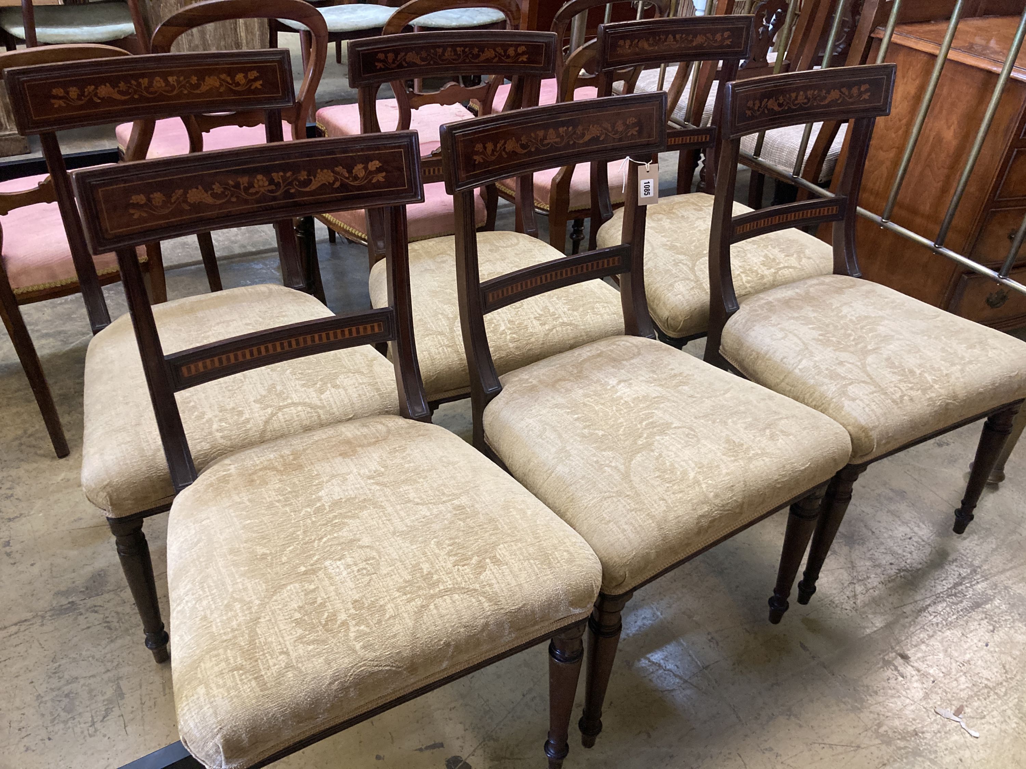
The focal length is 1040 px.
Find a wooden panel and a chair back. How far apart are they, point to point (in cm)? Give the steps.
Wooden panel: pixel (244, 187), depth ~ 128.4 cm
Chair back: pixel (257, 202), depth ~ 129.9 cm
Offset in the image plane ~ 2.0 cm
Depth offset = 129.9 - 128.4 = 1.5 cm
Straight-line distance = sqrt(offset in the image plane**2 + depth offset**2) = sqrt(2.0**2 + 1.5**2) = 2.5 cm
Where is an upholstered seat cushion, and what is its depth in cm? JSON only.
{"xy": [654, 450], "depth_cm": 140.3}
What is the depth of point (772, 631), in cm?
171.2
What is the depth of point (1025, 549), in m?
1.896
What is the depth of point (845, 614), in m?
1.749
